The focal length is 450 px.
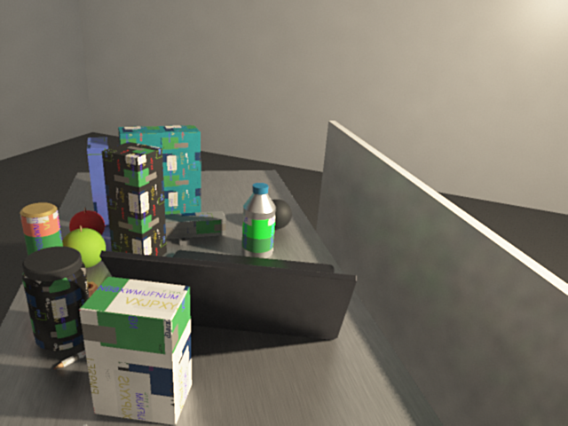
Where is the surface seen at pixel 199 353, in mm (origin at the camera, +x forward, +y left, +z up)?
(636, 120, -199)

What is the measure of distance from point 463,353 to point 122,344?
0.566m

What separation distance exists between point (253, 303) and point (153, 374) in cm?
15.8

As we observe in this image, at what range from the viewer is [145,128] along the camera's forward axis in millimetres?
952

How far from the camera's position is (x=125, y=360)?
0.492 meters

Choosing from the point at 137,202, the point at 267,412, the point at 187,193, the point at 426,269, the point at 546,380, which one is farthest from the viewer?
the point at 187,193

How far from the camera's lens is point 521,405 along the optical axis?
0.640m

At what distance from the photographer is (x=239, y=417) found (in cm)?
54.2

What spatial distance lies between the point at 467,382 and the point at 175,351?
0.523m

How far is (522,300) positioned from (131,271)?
1.747 ft

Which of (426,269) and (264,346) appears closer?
(264,346)

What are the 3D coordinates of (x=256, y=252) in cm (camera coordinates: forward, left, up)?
(87.8, 5.3, -7.7)

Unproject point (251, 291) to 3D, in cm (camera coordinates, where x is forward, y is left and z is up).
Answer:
(57.3, 4.1, -10.0)

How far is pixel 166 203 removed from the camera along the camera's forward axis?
0.993m

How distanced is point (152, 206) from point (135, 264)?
0.277 m

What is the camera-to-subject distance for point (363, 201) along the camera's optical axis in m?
1.142

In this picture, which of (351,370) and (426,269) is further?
(426,269)

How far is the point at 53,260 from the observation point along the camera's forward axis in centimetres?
59.3

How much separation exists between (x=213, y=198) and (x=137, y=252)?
1.183ft

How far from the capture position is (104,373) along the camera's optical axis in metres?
0.503

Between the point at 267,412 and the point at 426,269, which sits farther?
the point at 426,269

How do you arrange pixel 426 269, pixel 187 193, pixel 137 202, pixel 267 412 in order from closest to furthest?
pixel 267 412, pixel 137 202, pixel 426 269, pixel 187 193

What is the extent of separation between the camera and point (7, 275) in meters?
2.170
